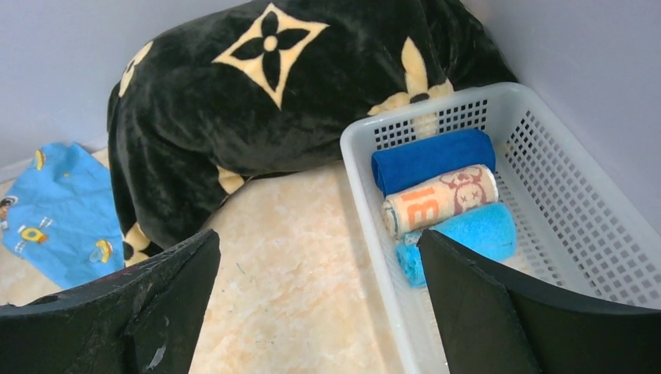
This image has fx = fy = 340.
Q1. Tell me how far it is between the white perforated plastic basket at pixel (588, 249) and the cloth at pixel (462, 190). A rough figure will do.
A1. 15 centimeters

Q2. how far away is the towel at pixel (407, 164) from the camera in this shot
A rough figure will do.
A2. 45 centimeters

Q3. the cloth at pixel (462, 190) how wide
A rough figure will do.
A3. 5 centimeters

